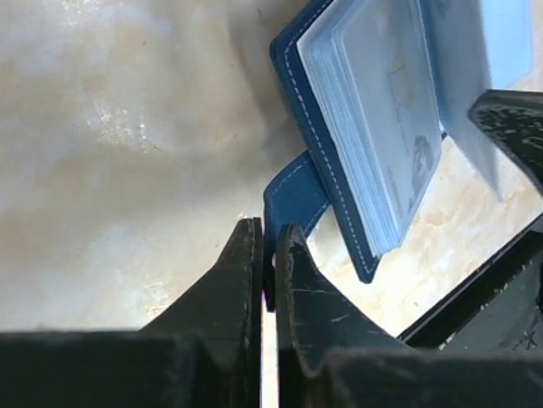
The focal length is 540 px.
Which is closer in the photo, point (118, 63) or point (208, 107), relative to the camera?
point (118, 63)

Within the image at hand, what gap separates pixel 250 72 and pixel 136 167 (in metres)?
0.048

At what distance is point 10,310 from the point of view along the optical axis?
5.66 inches

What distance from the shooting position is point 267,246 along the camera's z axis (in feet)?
0.423

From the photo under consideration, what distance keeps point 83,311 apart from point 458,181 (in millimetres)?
203

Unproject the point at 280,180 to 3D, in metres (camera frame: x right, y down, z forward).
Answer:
(0.003, -0.008, 0.171)

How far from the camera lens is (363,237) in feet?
0.653

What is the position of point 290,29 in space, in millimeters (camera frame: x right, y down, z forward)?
(6, -57, 172)

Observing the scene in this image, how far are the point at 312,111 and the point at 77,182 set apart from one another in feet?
0.246

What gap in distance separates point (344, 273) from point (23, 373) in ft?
0.704

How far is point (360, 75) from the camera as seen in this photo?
18.0 cm

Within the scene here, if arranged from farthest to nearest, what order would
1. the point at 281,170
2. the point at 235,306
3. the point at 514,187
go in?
the point at 514,187, the point at 281,170, the point at 235,306

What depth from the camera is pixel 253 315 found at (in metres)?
0.085

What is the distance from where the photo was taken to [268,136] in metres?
0.186

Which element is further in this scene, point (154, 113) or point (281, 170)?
point (281, 170)

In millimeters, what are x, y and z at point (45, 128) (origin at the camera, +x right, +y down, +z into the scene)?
(-57, -19, 135)

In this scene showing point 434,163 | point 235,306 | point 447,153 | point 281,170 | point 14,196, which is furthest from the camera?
point 447,153

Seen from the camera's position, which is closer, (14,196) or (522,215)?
(14,196)

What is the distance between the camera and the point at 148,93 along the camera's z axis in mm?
150

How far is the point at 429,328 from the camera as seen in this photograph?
12.39 inches

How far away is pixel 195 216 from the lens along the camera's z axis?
6.91 inches

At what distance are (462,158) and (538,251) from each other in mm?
154

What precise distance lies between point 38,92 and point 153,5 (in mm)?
38
